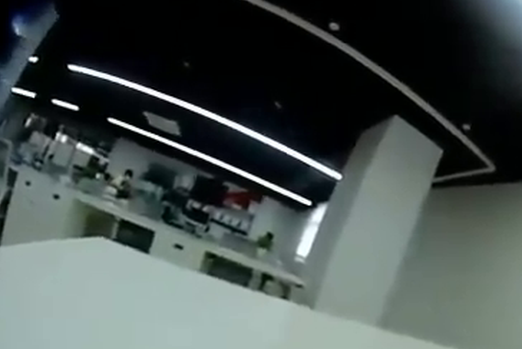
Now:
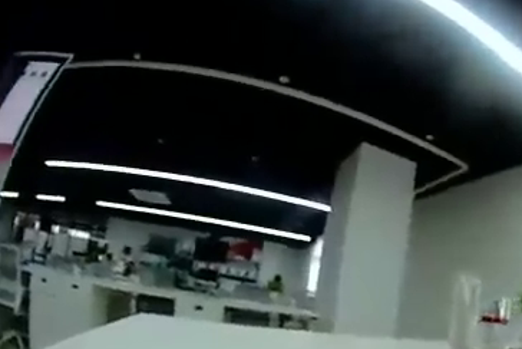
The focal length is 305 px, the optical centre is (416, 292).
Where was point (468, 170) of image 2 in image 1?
[494, 171]
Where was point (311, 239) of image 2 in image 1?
[313, 204]
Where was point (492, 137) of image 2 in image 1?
out of view
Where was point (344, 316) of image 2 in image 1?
[328, 292]
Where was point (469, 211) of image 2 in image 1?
[485, 214]
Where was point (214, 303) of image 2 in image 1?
[196, 246]
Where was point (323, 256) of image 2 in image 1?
[322, 224]
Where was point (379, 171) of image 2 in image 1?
[402, 150]
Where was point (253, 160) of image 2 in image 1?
[275, 107]
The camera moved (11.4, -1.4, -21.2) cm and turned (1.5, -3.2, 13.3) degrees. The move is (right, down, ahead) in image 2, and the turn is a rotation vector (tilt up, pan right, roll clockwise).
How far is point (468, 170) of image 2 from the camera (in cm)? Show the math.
In image 1: (494, 171)
Lens distortion: too large to triangulate
Depth by eye ≈ 345.9 cm
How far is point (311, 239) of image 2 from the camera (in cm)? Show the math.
In image 1: (313, 204)
Lens distortion: too large to triangulate
Depth by eye ≈ 545.4 cm
